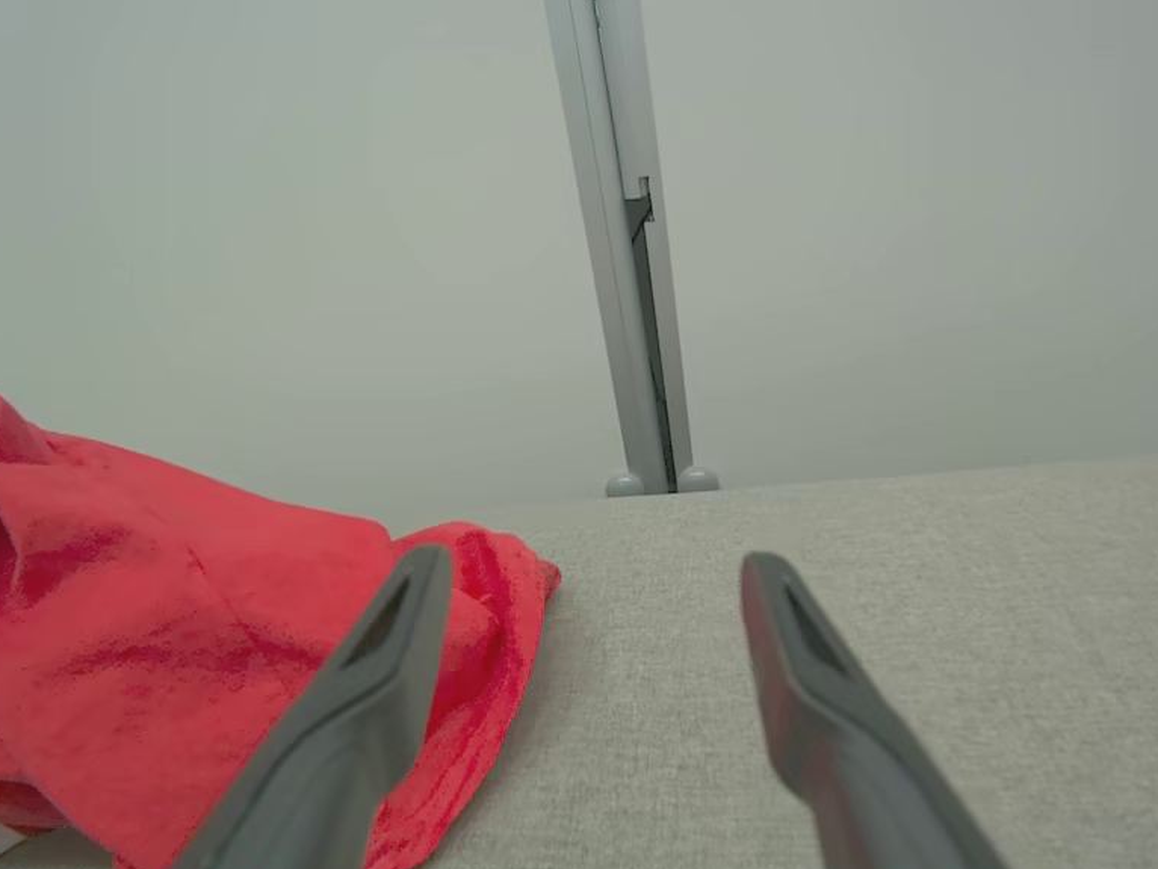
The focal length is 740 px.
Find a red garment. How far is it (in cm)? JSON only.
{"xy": [12, 623], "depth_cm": 22.3}
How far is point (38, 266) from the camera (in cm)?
70.2
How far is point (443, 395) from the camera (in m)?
0.696
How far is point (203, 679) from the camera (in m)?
0.224
